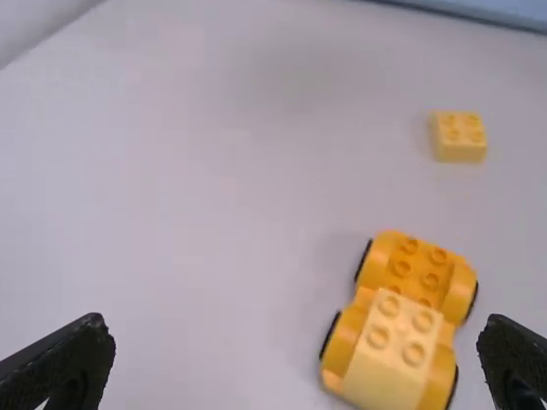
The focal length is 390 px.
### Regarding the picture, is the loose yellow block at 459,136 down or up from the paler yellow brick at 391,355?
Up

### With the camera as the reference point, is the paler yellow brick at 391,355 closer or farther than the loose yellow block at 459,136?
Closer

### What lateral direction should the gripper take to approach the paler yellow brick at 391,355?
Right

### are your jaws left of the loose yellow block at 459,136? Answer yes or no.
Yes

